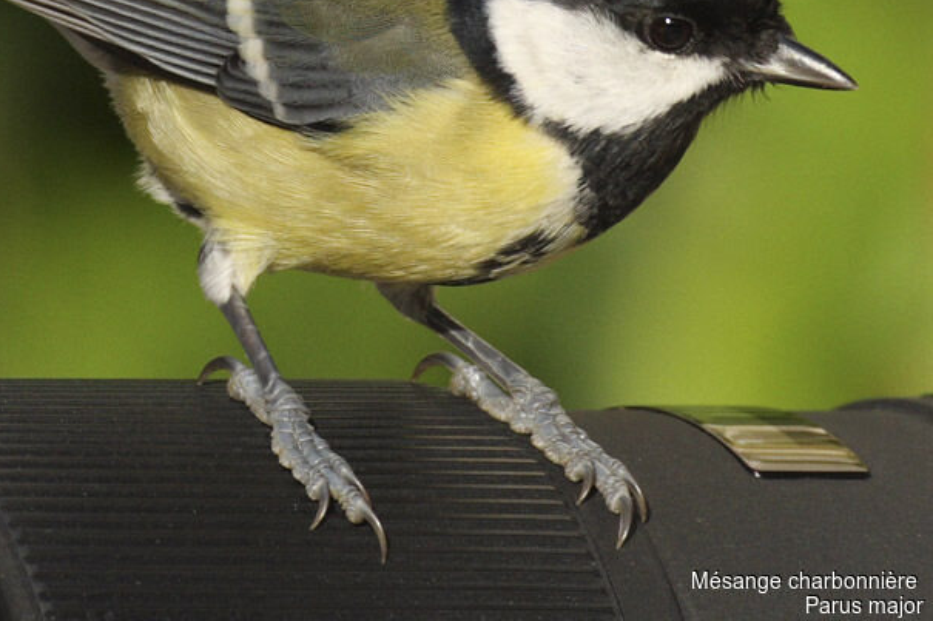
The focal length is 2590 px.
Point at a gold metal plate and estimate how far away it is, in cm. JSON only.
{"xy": [773, 439], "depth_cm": 28.1}
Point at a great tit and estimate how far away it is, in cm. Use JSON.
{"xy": [397, 94], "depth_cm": 30.3}
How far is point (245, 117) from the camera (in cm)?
31.3
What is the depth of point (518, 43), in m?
0.30
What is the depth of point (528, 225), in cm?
29.6
